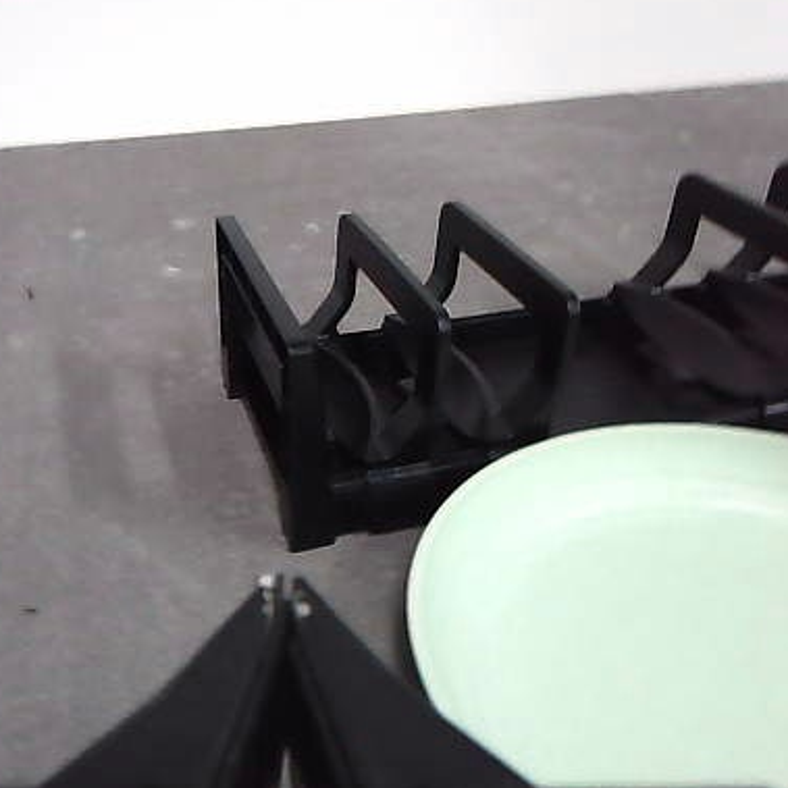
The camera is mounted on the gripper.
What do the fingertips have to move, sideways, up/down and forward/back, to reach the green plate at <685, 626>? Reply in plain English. The gripper-frame move from the fingertips to the green plate at <685, 626> is 122mm to the right, 88mm down and 133mm forward.
